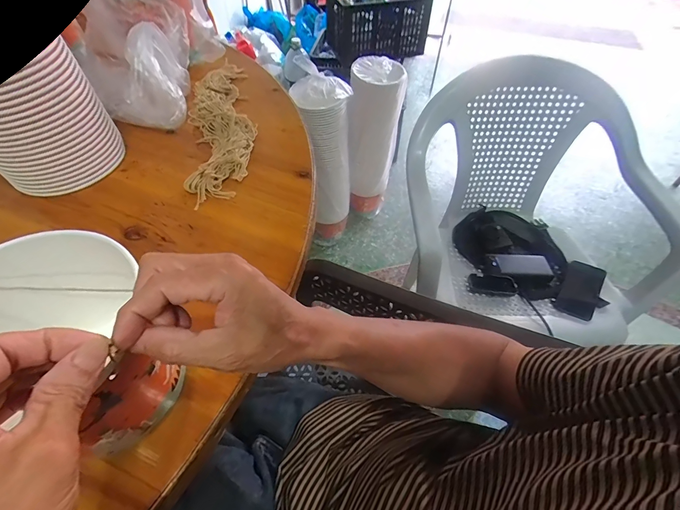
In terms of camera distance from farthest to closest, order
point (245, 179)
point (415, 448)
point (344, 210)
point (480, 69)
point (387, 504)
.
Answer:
point (344, 210) > point (480, 69) > point (245, 179) > point (415, 448) > point (387, 504)

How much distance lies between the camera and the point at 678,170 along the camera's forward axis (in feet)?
5.926

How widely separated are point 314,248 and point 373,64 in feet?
2.184

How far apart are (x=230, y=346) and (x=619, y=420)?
0.254 m

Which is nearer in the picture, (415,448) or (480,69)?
(415,448)

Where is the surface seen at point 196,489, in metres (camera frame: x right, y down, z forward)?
(-0.144, 0.235, 0.343)

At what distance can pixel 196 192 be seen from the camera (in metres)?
0.485

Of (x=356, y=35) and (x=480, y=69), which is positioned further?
(x=356, y=35)

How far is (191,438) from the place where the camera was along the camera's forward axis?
30.7 cm

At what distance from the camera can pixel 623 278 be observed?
130.9cm

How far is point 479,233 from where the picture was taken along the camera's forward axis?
90.9 centimetres

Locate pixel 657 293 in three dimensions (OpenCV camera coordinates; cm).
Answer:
(67.6, 8.2, 72.9)

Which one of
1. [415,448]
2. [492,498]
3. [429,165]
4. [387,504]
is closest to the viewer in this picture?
[492,498]

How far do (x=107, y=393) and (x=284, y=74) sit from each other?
193.3cm

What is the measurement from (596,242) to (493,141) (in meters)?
0.960

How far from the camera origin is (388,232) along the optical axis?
1.446m

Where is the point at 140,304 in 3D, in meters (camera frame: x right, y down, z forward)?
(-0.119, 0.029, 0.203)

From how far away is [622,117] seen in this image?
2.378 ft

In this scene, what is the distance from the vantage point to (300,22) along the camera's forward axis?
1.909m

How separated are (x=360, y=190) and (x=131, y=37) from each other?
37.50 inches

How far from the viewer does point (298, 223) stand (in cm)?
46.2

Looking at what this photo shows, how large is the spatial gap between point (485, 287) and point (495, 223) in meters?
0.236

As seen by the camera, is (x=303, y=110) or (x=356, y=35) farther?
(x=356, y=35)
